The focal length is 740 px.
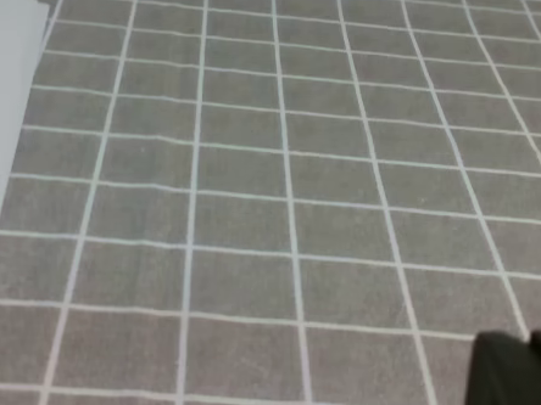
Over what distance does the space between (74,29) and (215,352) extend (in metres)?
0.261

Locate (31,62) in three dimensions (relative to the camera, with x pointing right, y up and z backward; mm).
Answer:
(-140, 82, -425)

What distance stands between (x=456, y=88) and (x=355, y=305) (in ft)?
0.707

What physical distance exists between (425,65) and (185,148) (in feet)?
0.643

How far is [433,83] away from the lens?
48.5 centimetres

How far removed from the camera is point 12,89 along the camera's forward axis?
401 mm

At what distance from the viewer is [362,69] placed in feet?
1.592

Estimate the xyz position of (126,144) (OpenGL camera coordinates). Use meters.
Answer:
(-0.076, 0.031, -0.385)

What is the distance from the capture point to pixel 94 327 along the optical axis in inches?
11.50

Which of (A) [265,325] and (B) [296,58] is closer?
(A) [265,325]

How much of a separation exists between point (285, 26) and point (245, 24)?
0.029 metres

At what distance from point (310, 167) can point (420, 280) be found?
0.291 ft

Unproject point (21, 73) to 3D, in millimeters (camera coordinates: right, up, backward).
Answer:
(-142, 74, -414)

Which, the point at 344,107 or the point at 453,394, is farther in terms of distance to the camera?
the point at 344,107

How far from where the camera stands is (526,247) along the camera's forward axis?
1.233ft

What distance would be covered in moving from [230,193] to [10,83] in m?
0.144

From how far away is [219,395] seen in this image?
10.97 inches

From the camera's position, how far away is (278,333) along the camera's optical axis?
1.003 ft

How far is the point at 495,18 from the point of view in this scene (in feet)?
1.871

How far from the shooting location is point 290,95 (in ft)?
1.470

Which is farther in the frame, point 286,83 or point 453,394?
point 286,83
